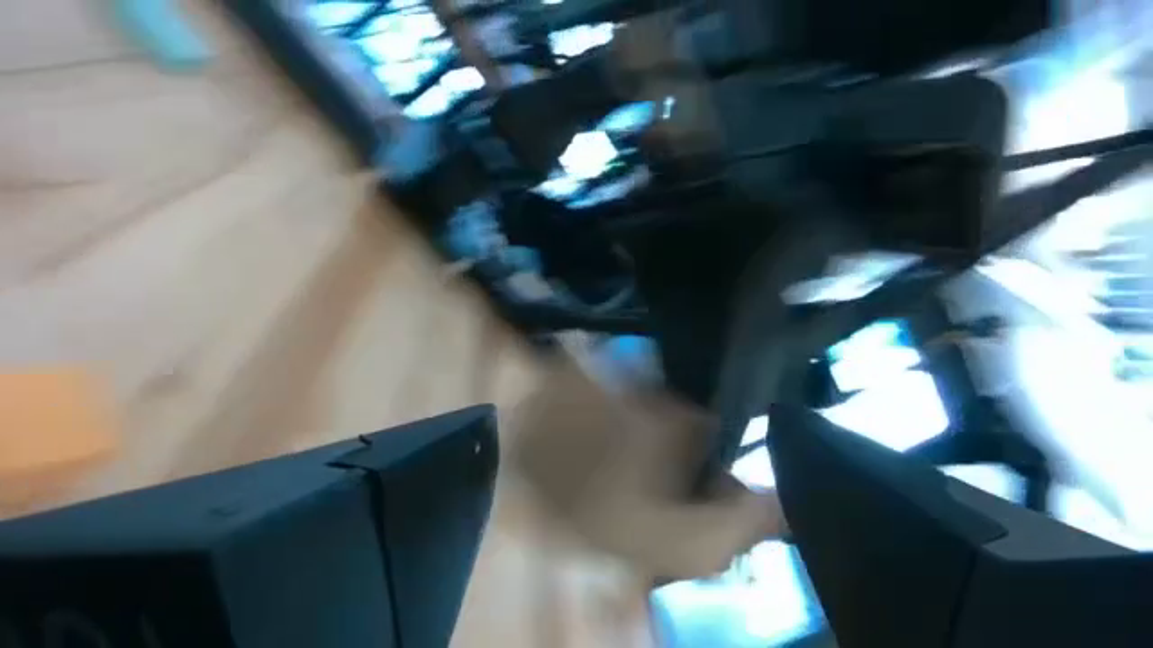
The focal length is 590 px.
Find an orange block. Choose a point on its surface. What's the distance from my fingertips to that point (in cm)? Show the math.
Where the fingertips would meet: pixel (636, 432), depth ≈ 11.0 cm
Orange block: pixel (58, 420), depth ≈ 16.0 cm
Ahead = object depth - fingertip depth = 16.0 - 11.0 = 5.0 cm
Right of the fingertips ≈ -15.5 cm
Down from the fingertips ≈ 0.6 cm
Distance = sqrt(ahead^2 + right^2 + down^2) = sqrt(5.0^2 + (-15.5)^2 + 0.6^2) = 16.3 cm
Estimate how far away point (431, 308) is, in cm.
47.1
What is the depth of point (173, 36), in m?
0.336
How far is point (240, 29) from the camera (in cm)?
44.5
